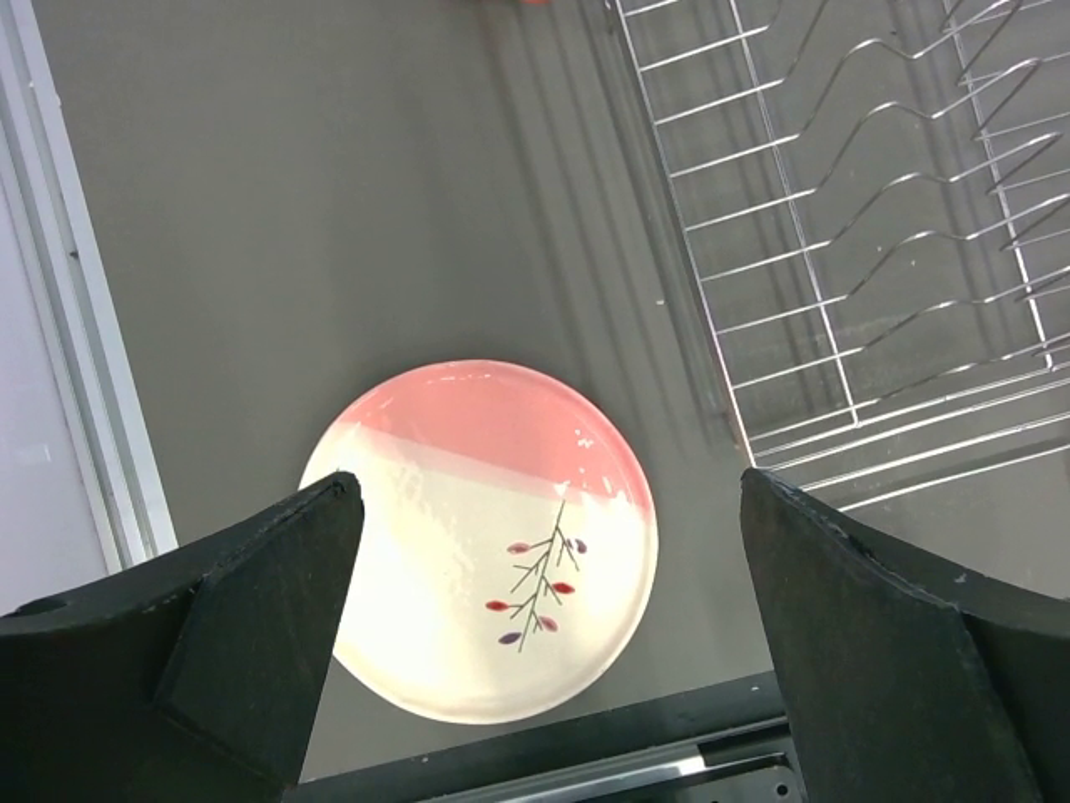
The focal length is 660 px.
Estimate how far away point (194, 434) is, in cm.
38.8
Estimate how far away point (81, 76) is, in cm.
38.2
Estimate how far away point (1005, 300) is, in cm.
36.9
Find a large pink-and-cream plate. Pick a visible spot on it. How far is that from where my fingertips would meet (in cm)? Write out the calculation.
Where the fingertips would meet: pixel (547, 487), depth ≈ 14.9 cm
Large pink-and-cream plate: pixel (504, 576), depth ≈ 37.8 cm
Forward = object depth - fingertip depth = 37.8 - 14.9 = 22.9 cm
Right of the fingertips ≈ -2.4 cm
Down from the fingertips ≈ 8.1 cm
Straight-line distance = √(forward² + right² + down²) = √(22.9² + (-2.4)² + 8.1²) = 24.4 cm
